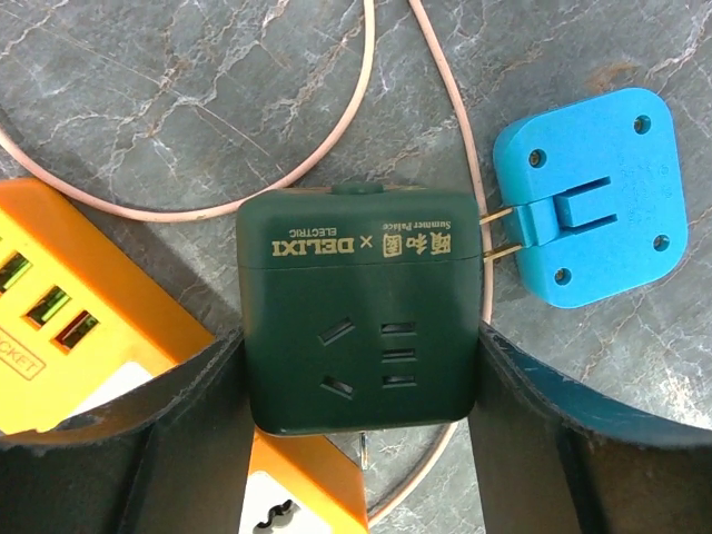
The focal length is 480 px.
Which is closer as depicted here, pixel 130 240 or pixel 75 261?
pixel 75 261

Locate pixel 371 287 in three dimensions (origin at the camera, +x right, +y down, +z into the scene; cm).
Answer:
(0.3, 0.5, 10.8)

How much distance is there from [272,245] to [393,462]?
0.380ft

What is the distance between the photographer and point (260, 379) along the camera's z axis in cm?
11.2

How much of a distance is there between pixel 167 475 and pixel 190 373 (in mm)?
28

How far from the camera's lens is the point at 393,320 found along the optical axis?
110 millimetres

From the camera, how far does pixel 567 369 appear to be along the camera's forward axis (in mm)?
182

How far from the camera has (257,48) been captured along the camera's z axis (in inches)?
5.82

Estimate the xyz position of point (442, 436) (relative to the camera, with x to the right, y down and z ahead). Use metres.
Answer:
(0.033, 0.065, 0.182)

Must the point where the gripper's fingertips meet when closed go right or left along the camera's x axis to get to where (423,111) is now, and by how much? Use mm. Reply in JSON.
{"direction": "right", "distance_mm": 20}

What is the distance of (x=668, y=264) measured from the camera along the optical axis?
159 mm

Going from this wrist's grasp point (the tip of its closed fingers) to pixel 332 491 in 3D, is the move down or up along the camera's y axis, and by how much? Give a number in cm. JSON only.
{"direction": "down", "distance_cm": 5.1}

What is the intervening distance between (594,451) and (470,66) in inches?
5.13

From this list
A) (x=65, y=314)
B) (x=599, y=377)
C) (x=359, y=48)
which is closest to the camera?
(x=65, y=314)

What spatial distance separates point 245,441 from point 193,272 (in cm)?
6.5

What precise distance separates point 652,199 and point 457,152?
65 millimetres

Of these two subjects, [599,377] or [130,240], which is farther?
[599,377]

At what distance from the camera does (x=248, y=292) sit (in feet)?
0.358

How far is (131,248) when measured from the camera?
0.516 ft

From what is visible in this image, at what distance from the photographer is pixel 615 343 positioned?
181 millimetres

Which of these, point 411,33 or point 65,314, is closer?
point 65,314

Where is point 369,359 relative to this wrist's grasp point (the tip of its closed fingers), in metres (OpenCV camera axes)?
(0.001, 0.002, -0.038)

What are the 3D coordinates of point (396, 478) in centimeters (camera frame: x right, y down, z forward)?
(1.6, 8.2, 18.5)

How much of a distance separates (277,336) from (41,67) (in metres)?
0.111

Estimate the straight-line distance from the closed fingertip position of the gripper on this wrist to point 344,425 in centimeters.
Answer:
4.0

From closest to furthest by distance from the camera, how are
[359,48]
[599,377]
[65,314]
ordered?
[65,314] < [359,48] < [599,377]

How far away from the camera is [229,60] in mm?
148
